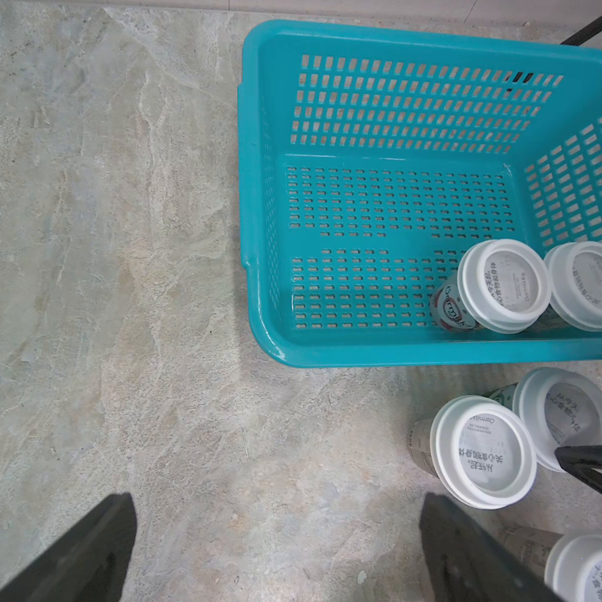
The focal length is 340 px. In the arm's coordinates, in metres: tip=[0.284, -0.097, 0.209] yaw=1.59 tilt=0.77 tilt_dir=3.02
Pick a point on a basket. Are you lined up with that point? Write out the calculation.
Basket: at (332, 38)
Going straight down, the gripper lands at: (250, 451)
Error right in the picture ~ 0.054 m
Error up in the picture ~ 0.294 m
Picture right, in the arm's axes = (cos(yaw), sin(yaw)) = (cos(1.59), sin(1.59)) = (-0.019, 1.000)
Picture up, in the arm's axes = (-sin(yaw), cos(yaw)) = (-1.000, -0.019)
Move = error right * picture right + error up * picture up = 0.054 * (-0.019, 1.000) + 0.294 * (-1.000, -0.019) = (-0.295, 0.048) m
Target = tip + move = (0.284, -0.097) + (-0.295, 0.048) = (-0.011, -0.049) m
Distance to move = sqrt((-0.295)**2 + 0.048**2) = 0.299 m
Lined up (within 0.02 m)? 0.299 >= 0.02, so no
